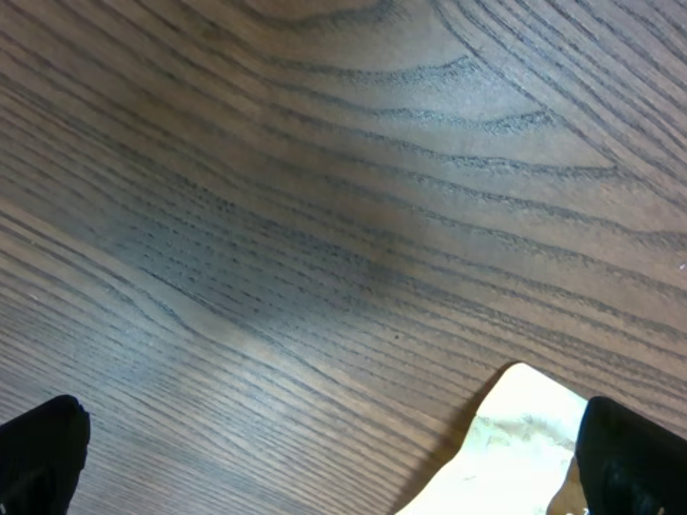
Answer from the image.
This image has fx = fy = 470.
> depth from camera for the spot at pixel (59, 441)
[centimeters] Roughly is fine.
8 centimeters
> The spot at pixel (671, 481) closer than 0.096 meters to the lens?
yes
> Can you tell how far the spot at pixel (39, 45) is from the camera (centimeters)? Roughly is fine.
14 centimeters
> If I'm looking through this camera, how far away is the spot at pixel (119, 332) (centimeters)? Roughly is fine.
18 centimeters
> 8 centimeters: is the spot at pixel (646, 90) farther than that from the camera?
yes
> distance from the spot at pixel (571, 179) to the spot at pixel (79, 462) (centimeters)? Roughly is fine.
17 centimeters
